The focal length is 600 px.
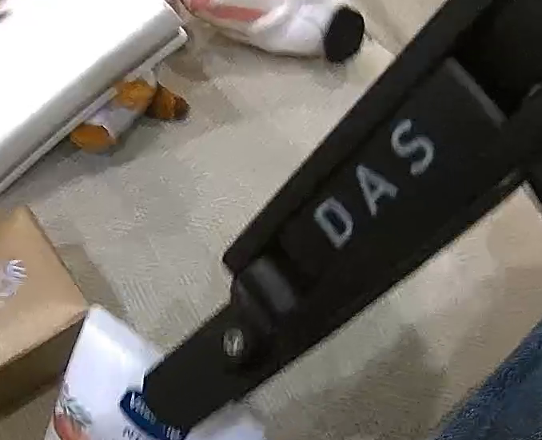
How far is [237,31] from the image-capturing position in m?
0.33

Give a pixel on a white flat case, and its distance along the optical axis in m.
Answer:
[29,91], 0.252 m

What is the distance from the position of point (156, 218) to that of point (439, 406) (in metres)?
0.16

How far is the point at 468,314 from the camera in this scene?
29.7 cm

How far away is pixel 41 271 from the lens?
22.1cm

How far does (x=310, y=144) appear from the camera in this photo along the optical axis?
1.102 feet

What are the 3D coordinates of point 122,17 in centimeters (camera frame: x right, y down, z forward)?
(-6.2, -9.2, 25.6)

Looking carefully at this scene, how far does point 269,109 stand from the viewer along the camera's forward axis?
0.35m

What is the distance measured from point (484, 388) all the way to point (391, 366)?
2.65 inches

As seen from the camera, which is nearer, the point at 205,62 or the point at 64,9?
the point at 64,9

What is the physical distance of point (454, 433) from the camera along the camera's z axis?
198 mm

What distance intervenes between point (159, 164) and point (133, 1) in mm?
91

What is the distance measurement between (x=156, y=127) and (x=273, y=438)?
0.583 feet

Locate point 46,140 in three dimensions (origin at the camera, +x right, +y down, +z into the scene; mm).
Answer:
(-101, -39, 264)

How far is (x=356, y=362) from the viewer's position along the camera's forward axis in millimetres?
273

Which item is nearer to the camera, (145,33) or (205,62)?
(145,33)

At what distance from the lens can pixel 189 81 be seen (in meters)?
0.35
